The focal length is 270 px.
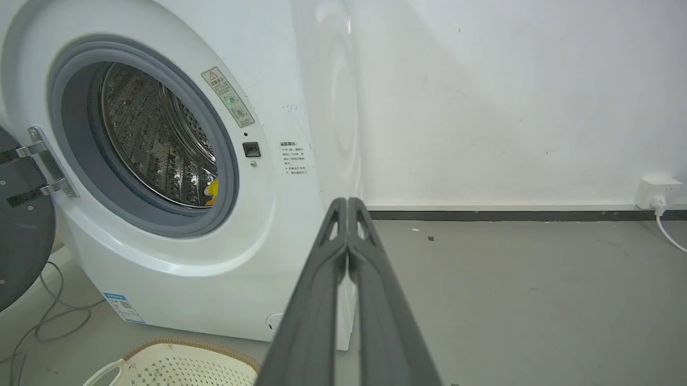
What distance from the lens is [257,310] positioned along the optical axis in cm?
53.6

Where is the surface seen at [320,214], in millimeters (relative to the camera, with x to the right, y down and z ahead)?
(-30, 34, 384)

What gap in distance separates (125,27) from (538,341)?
0.91 metres

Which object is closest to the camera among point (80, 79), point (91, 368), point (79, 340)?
point (80, 79)

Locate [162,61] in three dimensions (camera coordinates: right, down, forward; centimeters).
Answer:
(-23.4, -16.9, 33.9)

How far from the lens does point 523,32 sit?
0.64m

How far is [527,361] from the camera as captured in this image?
1.710 ft

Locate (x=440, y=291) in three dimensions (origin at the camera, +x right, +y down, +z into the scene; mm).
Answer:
(265, 268, 697)

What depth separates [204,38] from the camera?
295 millimetres

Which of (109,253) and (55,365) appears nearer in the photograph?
(109,253)

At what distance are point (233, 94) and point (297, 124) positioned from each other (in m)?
0.10

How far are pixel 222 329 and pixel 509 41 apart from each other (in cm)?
99.9

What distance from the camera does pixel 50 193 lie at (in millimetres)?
472

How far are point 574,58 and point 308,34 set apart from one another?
0.74 m

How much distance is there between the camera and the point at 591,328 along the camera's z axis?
0.56m

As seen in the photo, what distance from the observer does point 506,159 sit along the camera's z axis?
2.625 ft

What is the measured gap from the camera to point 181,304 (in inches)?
22.83

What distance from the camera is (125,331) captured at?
2.271ft

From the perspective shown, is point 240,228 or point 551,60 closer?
point 240,228

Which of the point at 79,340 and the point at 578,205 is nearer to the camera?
the point at 79,340

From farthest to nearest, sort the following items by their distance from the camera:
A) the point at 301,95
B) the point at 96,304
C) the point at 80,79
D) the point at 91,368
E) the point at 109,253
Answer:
the point at 96,304 > the point at 91,368 > the point at 109,253 > the point at 80,79 > the point at 301,95

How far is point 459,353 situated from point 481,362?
0.145 ft

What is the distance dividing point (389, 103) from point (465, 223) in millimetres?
493
